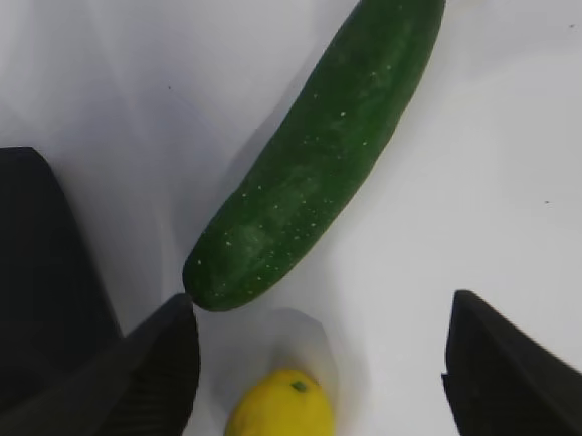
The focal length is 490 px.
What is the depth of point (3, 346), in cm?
21.5
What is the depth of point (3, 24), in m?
0.31
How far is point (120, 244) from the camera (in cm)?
29.3
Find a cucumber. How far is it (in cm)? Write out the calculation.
Location: (329, 141)
Edges: (280, 126), (363, 181)
Apparent span = √((363 - 280)² + (181 - 126)²) = 100 px
Real span ≈ 4.0 cm
Distance from the camera = focal length · real span / apparent span = 490 · 4.0 / 100 = 19.6 cm
